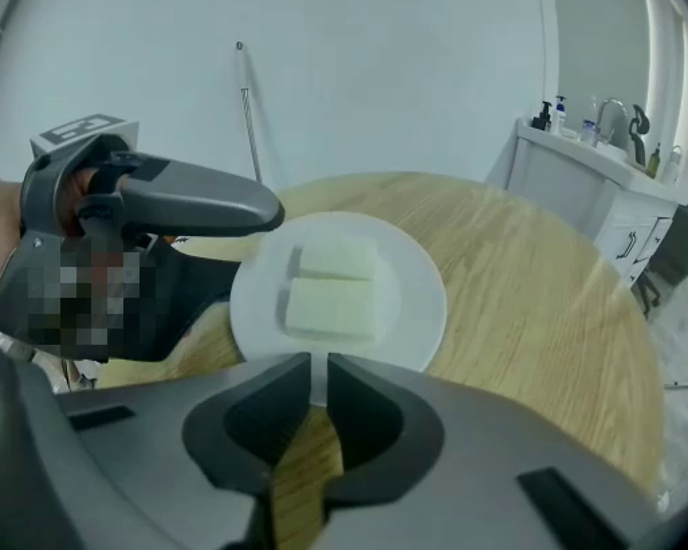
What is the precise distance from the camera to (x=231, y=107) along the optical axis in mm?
494

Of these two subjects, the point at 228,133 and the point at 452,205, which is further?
the point at 228,133

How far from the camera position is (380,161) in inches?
25.57

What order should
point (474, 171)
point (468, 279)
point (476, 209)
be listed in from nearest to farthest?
point (468, 279)
point (476, 209)
point (474, 171)

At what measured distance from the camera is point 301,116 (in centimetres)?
53.7

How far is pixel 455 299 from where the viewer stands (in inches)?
5.99

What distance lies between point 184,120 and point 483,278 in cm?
97.8

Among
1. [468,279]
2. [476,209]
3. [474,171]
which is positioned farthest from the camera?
[474,171]

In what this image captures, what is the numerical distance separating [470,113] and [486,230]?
2.106ft

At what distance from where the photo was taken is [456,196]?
28.3cm

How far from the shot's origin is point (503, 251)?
0.184 metres

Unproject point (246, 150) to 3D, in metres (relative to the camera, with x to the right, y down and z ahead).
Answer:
(-0.352, -0.448, 0.603)

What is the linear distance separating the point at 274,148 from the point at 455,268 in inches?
27.78

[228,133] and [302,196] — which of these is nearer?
[302,196]

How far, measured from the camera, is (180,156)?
58.3 cm

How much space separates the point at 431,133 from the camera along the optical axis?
1.890 ft

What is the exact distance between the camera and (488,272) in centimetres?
16.7

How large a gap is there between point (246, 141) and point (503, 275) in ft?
2.631

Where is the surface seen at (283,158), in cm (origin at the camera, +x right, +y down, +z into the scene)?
(-21.2, -41.4, 63.3)

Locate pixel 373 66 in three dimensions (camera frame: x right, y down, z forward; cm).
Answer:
(10.8, -63.1, 43.6)

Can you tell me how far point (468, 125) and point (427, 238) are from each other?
67.9 centimetres

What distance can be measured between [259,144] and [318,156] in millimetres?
219

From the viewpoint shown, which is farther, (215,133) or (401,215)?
(215,133)
